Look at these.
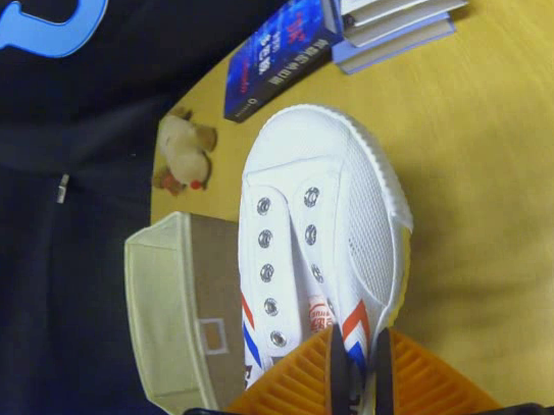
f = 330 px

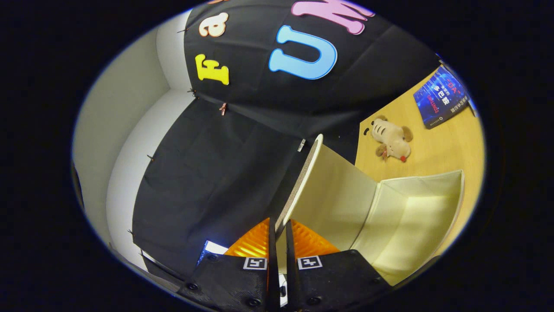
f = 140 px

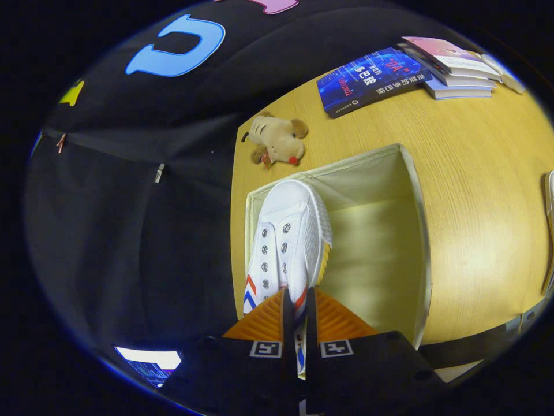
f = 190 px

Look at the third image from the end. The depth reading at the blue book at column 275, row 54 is 464 millimeters.
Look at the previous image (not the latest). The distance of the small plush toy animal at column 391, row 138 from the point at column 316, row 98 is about 520 millimeters.
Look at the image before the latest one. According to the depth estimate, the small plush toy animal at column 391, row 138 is 369 millimeters from the camera.
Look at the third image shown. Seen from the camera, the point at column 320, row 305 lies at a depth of 107 millimeters.
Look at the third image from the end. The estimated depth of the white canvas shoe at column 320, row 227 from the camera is 144 millimeters.
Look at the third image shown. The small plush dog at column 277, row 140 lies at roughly 415 millimeters from the camera.
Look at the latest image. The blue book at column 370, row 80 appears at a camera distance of 265 millimeters.
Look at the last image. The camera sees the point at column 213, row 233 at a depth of 914 millimeters.
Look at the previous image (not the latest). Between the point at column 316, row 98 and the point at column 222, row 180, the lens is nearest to the point at column 316, row 98.
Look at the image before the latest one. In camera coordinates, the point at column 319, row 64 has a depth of 499 millimeters.
